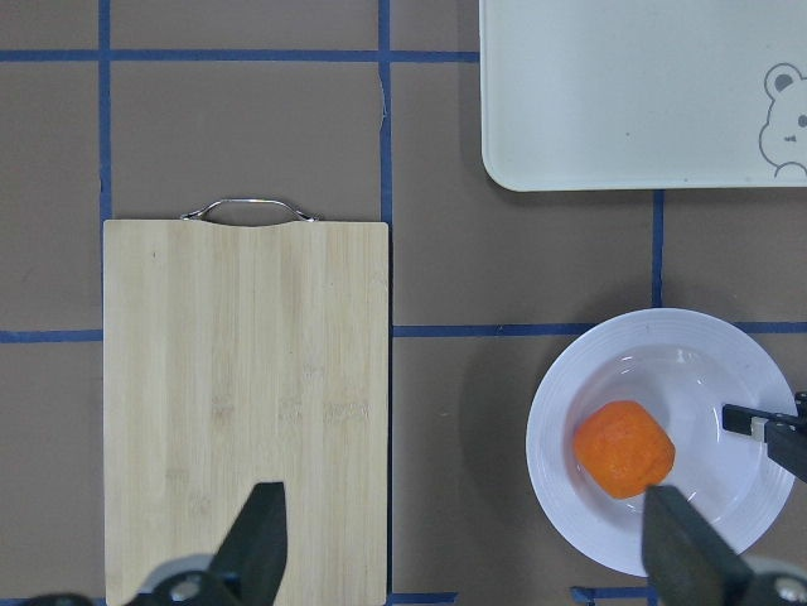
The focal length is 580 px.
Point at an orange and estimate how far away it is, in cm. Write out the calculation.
Pixel: (626, 451)
Opposite edges: (593, 476), (655, 421)
Size in the image = √((655 − 593)² + (476 − 421)²) = 83 px
Actual size ≈ 6.8 cm
Depth = focal length × actual size ÷ size in the image = 580 × 6.8 ÷ 83 = 47.5 cm
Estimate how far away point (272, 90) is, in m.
0.50
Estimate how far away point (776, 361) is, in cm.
52.6
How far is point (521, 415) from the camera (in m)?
0.52
